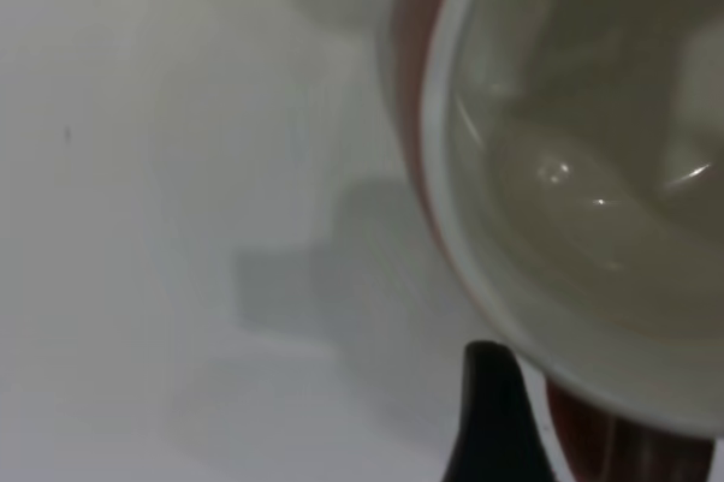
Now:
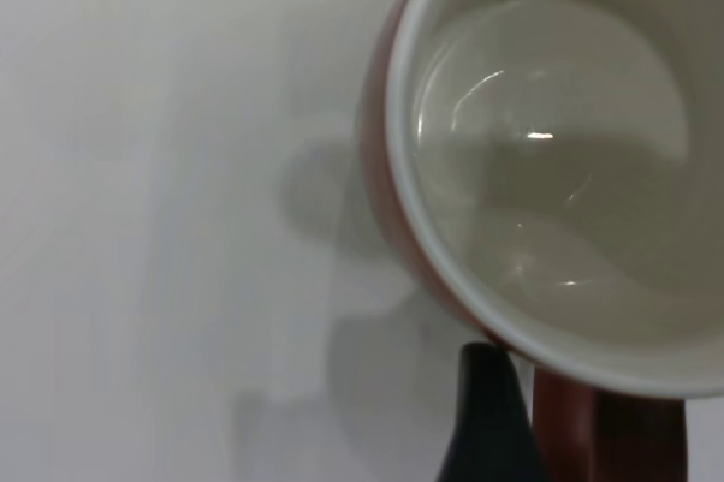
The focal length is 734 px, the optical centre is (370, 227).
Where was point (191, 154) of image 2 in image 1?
out of view
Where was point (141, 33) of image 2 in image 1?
out of view
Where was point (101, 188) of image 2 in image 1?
out of view
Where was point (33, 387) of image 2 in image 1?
out of view
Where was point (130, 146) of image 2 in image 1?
out of view
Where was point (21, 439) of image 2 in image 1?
out of view
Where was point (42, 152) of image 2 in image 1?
out of view
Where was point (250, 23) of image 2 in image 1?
out of view
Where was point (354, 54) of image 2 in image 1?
out of view
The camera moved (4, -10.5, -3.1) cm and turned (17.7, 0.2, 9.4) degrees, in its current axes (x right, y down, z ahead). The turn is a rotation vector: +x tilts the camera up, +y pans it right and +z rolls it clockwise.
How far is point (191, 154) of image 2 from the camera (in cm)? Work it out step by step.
Match in image 1: out of view, so can't triangulate
Estimated depth ≈ 21.2 cm
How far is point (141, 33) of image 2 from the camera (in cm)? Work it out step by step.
Match in image 1: out of view, so can't triangulate
Estimated depth ≈ 21.2 cm
